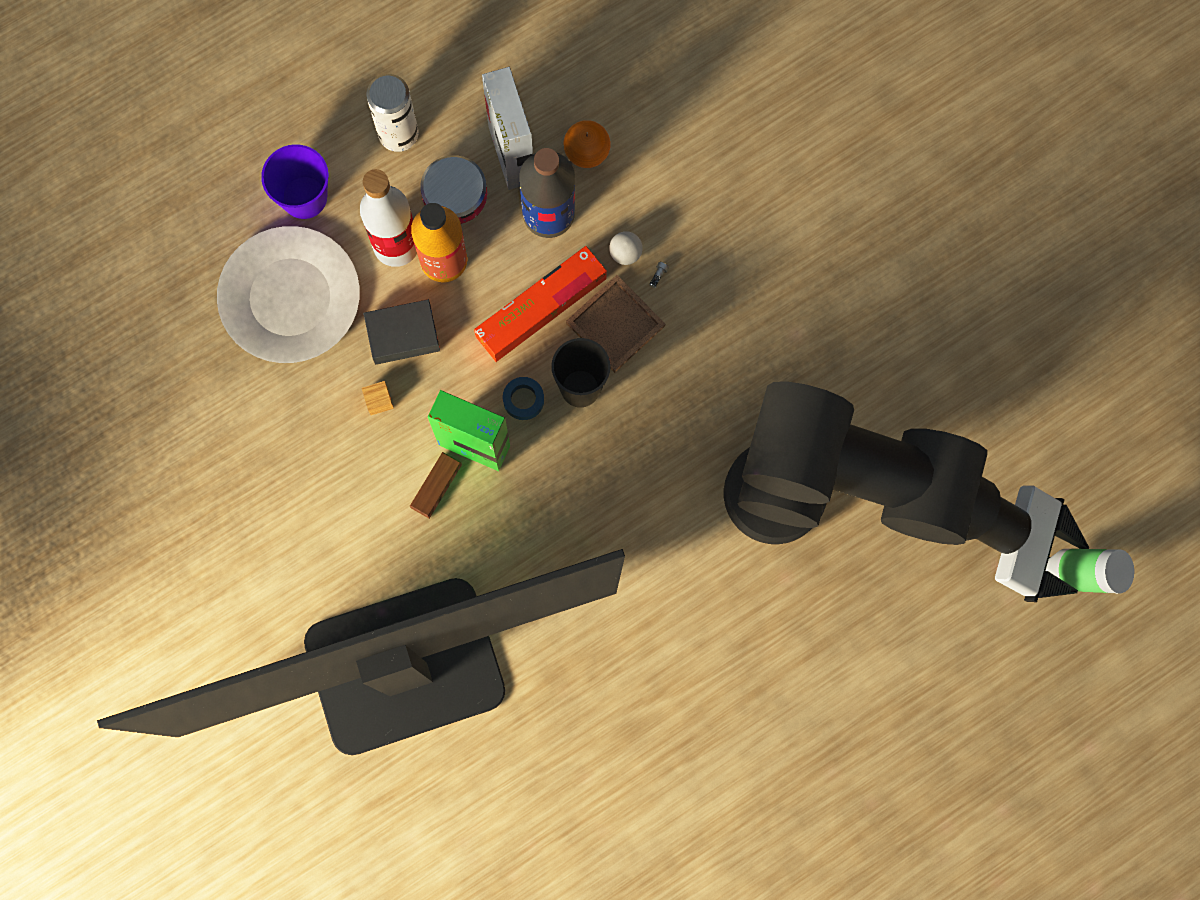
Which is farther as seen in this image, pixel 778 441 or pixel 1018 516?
pixel 1018 516

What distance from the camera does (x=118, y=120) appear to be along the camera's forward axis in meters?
2.19

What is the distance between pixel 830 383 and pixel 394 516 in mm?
581

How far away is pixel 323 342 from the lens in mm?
2115

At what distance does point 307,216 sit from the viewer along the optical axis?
214.8 cm

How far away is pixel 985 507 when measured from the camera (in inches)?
73.65

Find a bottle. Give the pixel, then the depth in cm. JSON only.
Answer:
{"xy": [1093, 569], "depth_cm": 195.7}

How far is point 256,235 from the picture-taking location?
2139 mm

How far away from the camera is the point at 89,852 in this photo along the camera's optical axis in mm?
2000

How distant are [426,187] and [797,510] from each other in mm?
653

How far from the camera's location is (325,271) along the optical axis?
2.14 m

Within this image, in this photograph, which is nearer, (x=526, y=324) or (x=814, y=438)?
(x=814, y=438)

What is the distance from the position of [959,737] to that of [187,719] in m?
0.93

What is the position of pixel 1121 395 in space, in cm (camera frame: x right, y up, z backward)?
(67.1, 7.0, -213.3)

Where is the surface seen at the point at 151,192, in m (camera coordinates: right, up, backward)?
(-0.586, 0.336, -2.166)

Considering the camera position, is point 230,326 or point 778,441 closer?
point 778,441

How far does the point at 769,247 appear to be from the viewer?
216.5 cm

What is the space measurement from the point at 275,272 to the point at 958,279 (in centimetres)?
88.6

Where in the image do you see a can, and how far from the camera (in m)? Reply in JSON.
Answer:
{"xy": [392, 112], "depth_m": 2.055}
